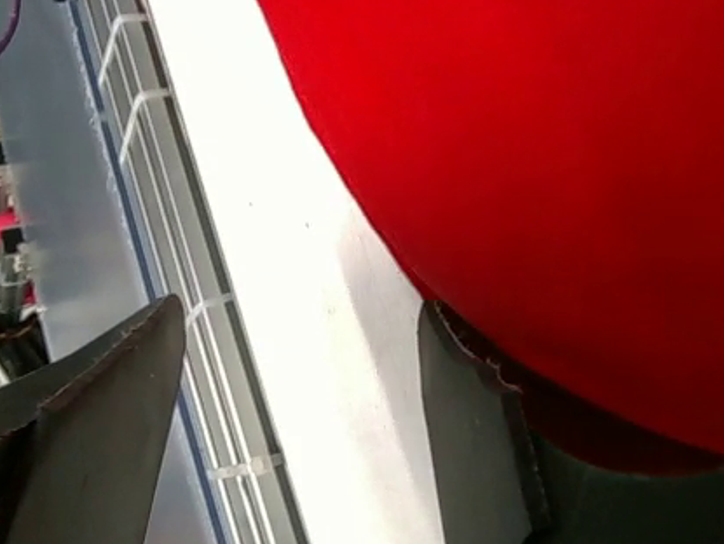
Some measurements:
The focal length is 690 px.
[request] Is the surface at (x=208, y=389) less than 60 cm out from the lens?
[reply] Yes
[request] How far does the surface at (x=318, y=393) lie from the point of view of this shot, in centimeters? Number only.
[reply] 21.4
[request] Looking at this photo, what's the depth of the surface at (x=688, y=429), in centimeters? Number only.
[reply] 11.0
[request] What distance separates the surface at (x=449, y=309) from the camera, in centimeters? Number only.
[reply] 14.1
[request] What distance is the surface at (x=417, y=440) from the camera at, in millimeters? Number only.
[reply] 173
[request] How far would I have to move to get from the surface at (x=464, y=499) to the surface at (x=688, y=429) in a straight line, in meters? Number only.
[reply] 0.037
